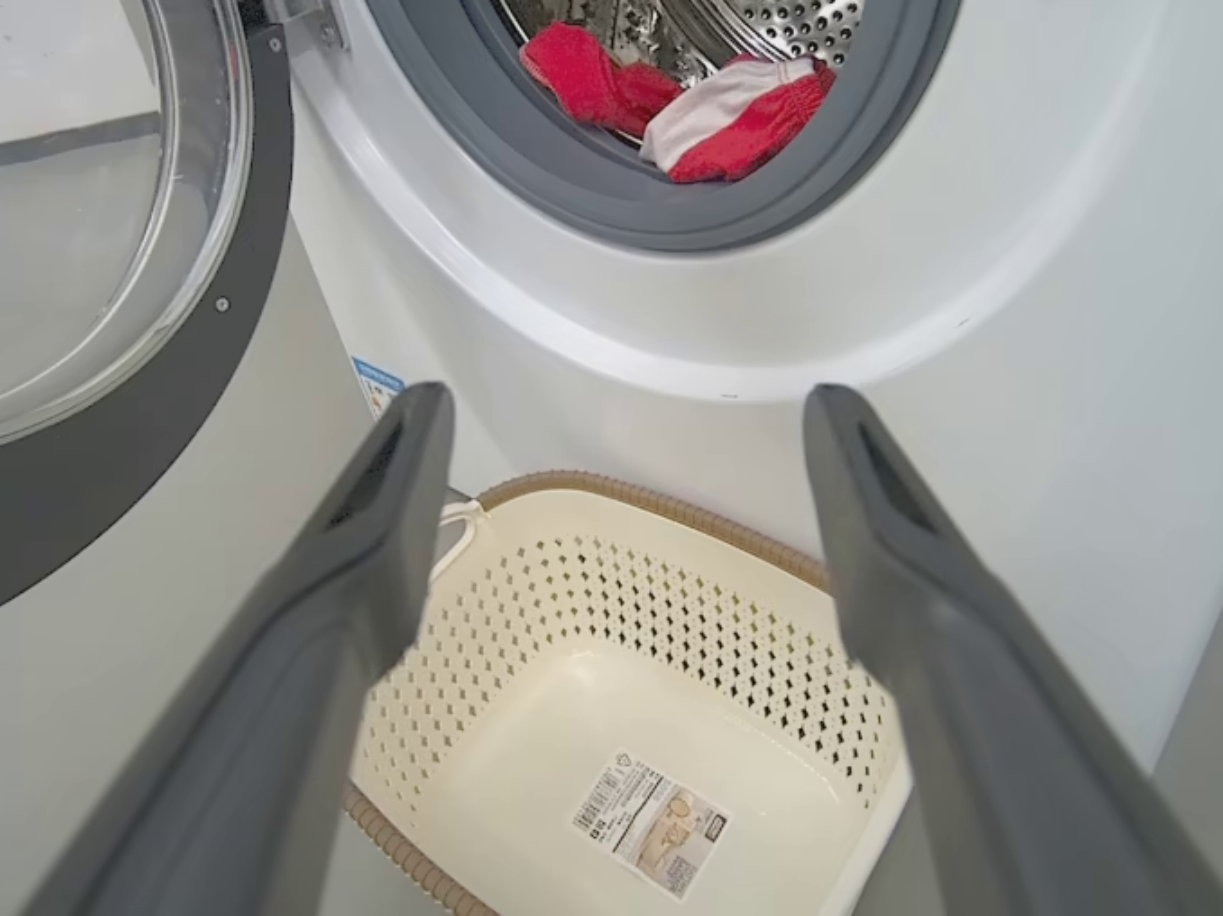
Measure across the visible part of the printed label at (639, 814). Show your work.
Physical size ~ 7.8 cm
Edges: (594, 785), (707, 859)
Size in pixels = sqrt((707 - 594)**2 + (859 - 785)**2) = 135 px
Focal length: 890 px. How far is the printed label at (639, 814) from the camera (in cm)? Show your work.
Depth = focal length * physical size / size in pixels = 890 * 7.8 / 135 = 51.4 cm
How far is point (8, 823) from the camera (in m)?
0.568
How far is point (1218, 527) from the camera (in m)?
0.326
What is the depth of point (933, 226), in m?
0.351
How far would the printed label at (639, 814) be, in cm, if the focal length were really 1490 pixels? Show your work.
Depth = focal length * physical size / size in pixels = 1490 * 7.8 / 135 = 86.1 cm
